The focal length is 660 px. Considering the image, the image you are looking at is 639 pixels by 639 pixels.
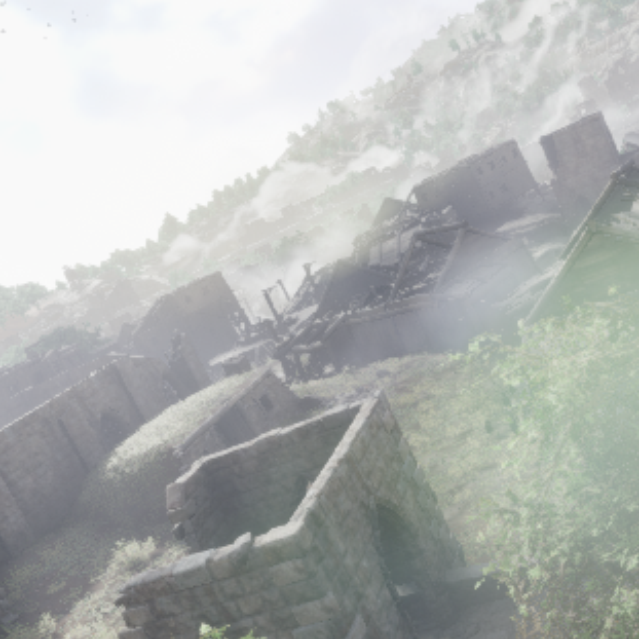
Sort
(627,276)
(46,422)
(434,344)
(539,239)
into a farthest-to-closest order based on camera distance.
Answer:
(539,239)
(434,344)
(46,422)
(627,276)

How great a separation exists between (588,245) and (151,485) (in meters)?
20.5

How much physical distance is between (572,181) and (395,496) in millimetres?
46981

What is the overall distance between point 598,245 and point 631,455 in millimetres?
22634

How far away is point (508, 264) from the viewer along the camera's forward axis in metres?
38.4

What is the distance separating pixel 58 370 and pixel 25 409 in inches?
273

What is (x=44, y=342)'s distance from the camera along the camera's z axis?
269ft

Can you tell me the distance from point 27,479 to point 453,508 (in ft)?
66.0

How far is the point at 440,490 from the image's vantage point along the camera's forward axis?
24285 millimetres

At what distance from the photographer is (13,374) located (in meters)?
61.3

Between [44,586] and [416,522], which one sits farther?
[44,586]

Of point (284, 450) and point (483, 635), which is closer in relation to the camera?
point (483, 635)

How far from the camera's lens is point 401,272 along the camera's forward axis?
42814mm

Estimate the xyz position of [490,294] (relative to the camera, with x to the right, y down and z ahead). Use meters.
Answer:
(10.85, -1.61, 40.24)

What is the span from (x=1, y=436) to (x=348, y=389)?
16.5 m

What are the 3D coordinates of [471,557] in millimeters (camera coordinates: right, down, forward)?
(4470, 6751, 19162)

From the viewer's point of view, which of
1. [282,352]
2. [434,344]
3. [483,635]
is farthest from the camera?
[282,352]

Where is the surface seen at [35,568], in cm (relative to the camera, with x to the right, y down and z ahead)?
(-1063, 939, 2814)

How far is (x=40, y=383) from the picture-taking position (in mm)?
61310

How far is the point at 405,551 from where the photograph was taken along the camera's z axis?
15.8 meters

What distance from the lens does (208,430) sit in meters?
30.8

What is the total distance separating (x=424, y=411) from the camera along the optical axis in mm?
31530

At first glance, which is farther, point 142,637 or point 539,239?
point 539,239
